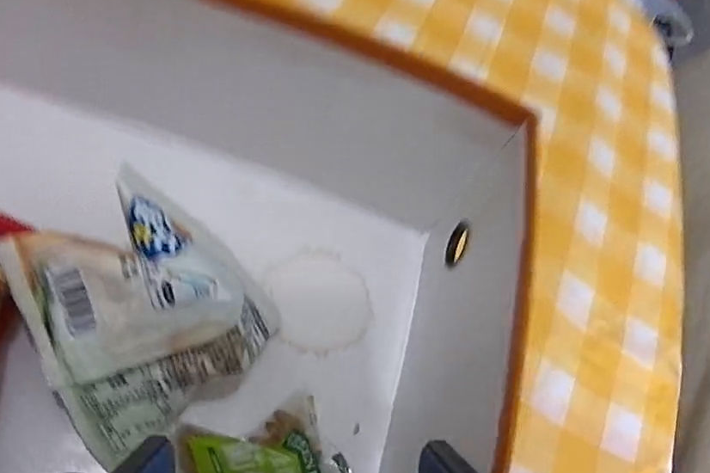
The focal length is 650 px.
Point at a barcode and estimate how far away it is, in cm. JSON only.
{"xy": [72, 290], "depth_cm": 23.0}
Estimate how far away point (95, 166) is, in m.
0.308
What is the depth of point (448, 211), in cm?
31.0
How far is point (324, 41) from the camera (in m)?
0.238
